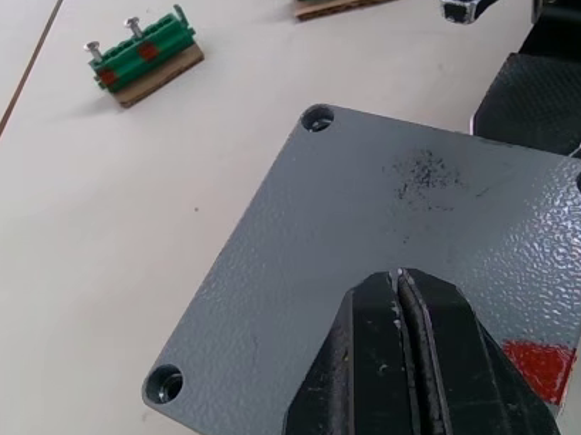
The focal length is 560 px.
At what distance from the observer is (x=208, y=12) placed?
27.4cm

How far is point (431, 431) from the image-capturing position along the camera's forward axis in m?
0.06

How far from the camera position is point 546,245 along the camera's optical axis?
0.10 metres

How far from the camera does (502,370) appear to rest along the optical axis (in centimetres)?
6.7

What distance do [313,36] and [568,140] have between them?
0.14 meters

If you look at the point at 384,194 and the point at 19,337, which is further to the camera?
the point at 19,337

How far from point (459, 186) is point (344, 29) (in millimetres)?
147

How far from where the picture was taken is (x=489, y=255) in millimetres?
105

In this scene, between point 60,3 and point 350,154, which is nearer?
point 350,154

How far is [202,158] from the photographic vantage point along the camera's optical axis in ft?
0.71

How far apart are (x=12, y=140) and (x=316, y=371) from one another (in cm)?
22.3

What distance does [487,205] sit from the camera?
4.37 inches

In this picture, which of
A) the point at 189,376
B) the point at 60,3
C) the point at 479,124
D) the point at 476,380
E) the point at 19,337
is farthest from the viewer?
the point at 60,3

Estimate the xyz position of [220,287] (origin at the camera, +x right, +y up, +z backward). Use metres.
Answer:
(-0.014, -0.015, -0.118)

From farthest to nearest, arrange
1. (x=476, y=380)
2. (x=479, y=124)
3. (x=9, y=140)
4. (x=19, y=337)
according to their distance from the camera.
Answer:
(x=9, y=140) > (x=19, y=337) > (x=479, y=124) > (x=476, y=380)

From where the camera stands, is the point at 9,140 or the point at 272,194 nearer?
the point at 272,194

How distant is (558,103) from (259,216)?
81 mm

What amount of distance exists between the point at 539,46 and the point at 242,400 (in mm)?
121

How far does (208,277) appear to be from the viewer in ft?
0.39

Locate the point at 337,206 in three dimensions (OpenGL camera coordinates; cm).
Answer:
(1.0, 0.2, -12.2)

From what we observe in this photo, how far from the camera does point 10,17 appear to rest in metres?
0.32

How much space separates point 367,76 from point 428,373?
0.17 m

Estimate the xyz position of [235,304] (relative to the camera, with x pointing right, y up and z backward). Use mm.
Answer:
(-11, -18, -115)
